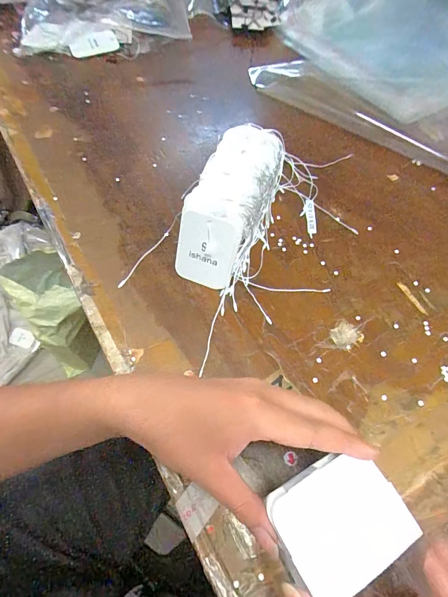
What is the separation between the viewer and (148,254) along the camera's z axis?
13.04 inches

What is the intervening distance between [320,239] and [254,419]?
22.0 centimetres

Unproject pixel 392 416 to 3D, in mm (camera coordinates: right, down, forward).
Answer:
(135, 95, 273)

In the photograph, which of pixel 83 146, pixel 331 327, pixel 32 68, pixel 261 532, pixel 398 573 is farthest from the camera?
pixel 32 68

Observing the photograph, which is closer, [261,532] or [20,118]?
[261,532]

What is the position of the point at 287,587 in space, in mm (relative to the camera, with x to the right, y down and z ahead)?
(31, 142, 167)

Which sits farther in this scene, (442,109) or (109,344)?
(442,109)

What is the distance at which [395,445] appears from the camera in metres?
0.26

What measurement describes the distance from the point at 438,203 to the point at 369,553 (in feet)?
1.18

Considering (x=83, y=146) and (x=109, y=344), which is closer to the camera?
(x=109, y=344)

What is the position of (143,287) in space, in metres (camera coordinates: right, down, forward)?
(-0.076, -0.010, 0.318)

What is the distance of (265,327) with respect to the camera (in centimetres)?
30.3

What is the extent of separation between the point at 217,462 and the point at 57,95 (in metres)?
0.48

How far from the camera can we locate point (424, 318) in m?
0.32

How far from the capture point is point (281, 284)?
12.81 inches

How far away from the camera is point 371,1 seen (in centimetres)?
57.1

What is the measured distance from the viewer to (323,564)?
182 millimetres

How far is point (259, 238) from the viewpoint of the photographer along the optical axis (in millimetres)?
347

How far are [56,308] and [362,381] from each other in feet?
2.22

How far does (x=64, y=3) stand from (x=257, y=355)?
24.92 inches

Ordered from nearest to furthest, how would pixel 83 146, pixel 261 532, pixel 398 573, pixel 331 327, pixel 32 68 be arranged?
pixel 261 532
pixel 398 573
pixel 331 327
pixel 83 146
pixel 32 68

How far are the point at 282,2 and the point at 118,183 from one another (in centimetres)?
42.8

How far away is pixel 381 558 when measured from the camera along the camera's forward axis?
7.17 inches
